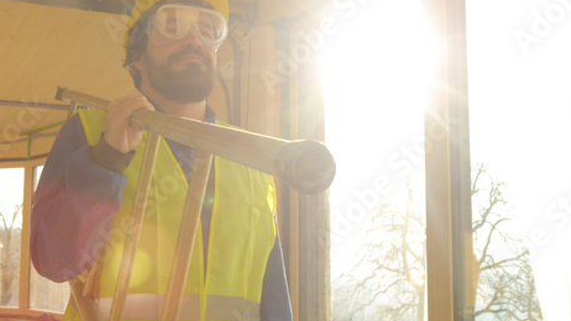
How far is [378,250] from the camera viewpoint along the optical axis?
321cm

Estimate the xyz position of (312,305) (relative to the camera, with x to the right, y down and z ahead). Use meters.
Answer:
(0.14, 0.78, 3.80)

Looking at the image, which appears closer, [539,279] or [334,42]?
[539,279]

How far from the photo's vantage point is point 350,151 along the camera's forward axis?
3.45 m

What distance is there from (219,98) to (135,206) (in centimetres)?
291

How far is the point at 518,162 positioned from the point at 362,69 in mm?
1110

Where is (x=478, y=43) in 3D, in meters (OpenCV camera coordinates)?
(0.72, -0.44, 2.69)

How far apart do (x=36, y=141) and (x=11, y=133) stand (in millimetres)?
499

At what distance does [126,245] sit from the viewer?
1325 millimetres

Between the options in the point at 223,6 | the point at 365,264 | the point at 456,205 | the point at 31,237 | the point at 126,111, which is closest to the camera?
the point at 126,111

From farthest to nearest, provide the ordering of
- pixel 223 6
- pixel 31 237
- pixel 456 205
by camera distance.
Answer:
pixel 456 205 → pixel 223 6 → pixel 31 237

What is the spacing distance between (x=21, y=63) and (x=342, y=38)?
3684mm

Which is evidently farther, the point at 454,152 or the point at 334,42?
the point at 334,42

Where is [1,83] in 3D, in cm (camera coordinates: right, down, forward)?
(-281, -76, 683)

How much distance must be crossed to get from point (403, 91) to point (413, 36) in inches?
9.4

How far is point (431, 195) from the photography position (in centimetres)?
276

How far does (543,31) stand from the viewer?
7.81ft

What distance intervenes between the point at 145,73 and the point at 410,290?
1.58m

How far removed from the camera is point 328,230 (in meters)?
3.76

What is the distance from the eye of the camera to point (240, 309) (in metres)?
1.68

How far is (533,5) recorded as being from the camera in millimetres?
2447

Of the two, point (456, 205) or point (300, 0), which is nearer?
point (456, 205)

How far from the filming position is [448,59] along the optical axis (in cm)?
277
